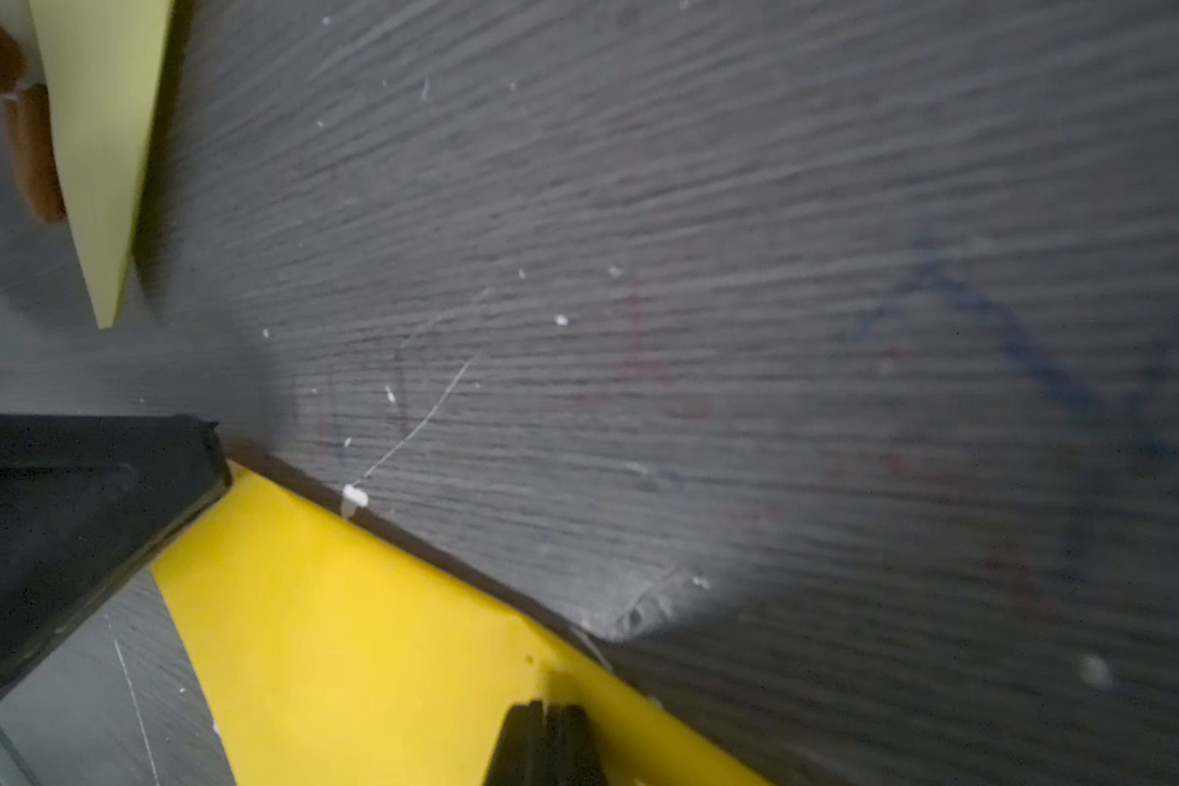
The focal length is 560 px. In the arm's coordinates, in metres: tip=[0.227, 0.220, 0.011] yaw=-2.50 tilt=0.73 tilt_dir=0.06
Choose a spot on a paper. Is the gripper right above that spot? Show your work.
Paper: pixel (374, 689)
Spot straight below the gripper: (561, 732)
Offset right in the image ≈ -0.049 m
Offset up in the image ≈ -0.008 m (as if seen from straight overhead; perspective puts the point's pixel above the landing spot)
Image right, in the arm's axes = (cos(yaw), sin(yaw)) = (cos(-2.50), sin(-2.50)) = (-0.801, -0.598)
Image up, in the arm's axes = (-sin(yaw), cos(yaw)) = (0.598, -0.801)
Move = offset right × image right + offset up × image up = -0.049 × (-0.801, -0.598) + (-0.008) × (0.598, -0.801) = (0.034, 0.036) m
Target = tip + move = (0.227, 0.220) + (0.034, 0.036) = (0.261, 0.256) m
Length of the move = √(0.034² + 0.036²) = 0.050 m
Lined up (within 0.02 m)? 0.050 ≥ 0.02, so no
